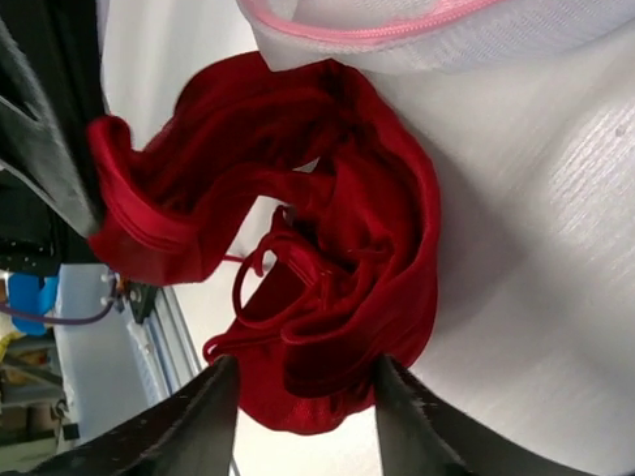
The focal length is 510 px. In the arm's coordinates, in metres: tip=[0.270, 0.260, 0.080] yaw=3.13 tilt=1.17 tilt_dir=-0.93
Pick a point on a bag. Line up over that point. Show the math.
Bag: pixel (423, 20)
Going straight down, the gripper lands at: (305, 367)
Offset right in the image ~ 0.028 m
Offset up in the image ~ 0.093 m
Image right, in the arm's axes = (cos(yaw), sin(yaw)) = (cos(3.13), sin(3.13)) = (-1.000, 0.012)
Image up, in the arm's axes = (-sin(yaw), cos(yaw)) = (-0.012, -1.000)
Move = offset right * image right + offset up * image up = 0.028 * (-1.000, 0.012) + 0.093 * (-0.012, -1.000) = (-0.029, -0.093) m
Target = tip + move = (0.270, 0.260) + (-0.029, -0.093) = (0.241, 0.167) m
Length of the move = sqrt((-0.029)**2 + (-0.093)**2) = 0.097 m
Already lined up (within 0.02 m)? 0.097 >= 0.02, so no
